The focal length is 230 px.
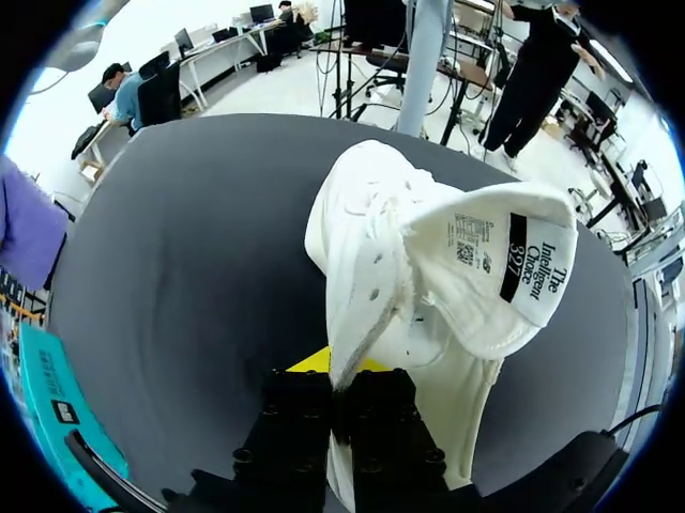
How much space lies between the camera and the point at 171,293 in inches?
8.79

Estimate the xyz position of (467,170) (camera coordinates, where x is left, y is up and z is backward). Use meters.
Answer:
(-0.194, 0.140, -0.286)

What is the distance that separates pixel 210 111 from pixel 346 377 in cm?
293.9

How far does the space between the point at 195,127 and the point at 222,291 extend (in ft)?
1.431

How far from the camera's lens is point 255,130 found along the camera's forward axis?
0.339 meters

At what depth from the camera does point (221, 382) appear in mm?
185

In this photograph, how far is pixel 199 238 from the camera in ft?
0.827

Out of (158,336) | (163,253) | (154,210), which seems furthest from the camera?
(154,210)

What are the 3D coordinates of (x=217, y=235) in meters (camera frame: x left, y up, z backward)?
(0.153, 0.033, -0.252)

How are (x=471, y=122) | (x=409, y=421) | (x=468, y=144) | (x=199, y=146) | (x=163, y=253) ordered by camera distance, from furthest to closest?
(x=471, y=122) → (x=468, y=144) → (x=199, y=146) → (x=163, y=253) → (x=409, y=421)

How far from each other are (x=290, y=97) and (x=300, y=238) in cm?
230.7

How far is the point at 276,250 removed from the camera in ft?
0.788

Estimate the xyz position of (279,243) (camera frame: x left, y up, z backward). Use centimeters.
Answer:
(6.7, 2.1, -24.4)

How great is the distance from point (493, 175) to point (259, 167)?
367 mm

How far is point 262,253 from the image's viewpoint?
0.239 metres

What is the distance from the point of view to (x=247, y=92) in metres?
1.981

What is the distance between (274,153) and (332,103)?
1.895m

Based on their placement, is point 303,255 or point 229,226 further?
point 229,226

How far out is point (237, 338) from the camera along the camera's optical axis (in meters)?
0.203

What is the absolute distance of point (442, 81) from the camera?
2.019m

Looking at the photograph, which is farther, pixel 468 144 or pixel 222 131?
pixel 468 144

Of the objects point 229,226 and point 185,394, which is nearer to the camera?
point 185,394

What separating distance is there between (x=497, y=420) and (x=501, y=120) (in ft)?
6.394
